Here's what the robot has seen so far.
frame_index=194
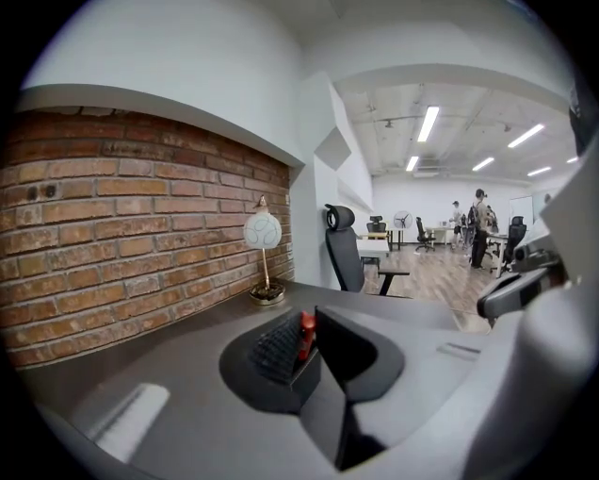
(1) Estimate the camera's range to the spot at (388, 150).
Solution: 135.5 inches
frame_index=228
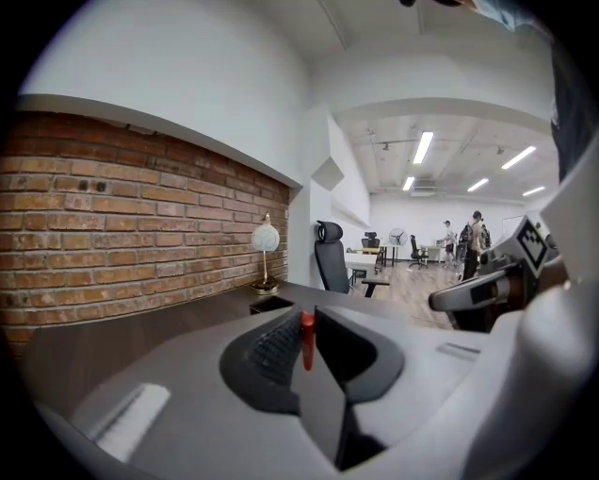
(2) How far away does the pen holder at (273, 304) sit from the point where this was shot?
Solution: 14.5 inches
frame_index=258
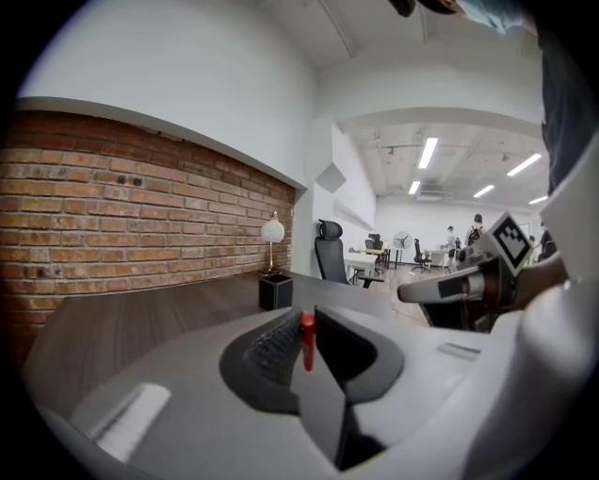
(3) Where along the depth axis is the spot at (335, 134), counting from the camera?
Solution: 41.2 inches
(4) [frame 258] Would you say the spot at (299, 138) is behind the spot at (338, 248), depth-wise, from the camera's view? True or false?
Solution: False
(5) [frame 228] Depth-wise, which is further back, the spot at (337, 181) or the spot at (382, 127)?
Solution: The spot at (382, 127)
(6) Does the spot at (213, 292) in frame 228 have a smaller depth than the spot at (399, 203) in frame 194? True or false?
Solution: True
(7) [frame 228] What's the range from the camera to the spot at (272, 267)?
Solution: 37.9 inches
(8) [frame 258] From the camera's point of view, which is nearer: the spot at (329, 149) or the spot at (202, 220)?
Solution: The spot at (202, 220)
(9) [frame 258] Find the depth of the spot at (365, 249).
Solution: 158.3 inches
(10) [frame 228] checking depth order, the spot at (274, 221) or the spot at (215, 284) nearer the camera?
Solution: The spot at (215, 284)
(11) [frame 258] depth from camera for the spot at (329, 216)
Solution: 54.1 inches
